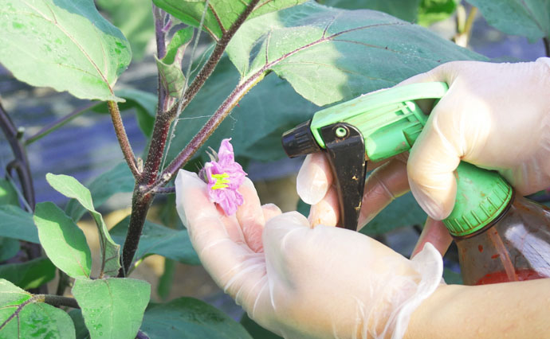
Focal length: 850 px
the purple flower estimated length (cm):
5.0
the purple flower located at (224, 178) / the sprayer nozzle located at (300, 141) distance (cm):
6.1
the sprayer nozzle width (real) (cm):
2.0
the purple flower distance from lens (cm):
56.7
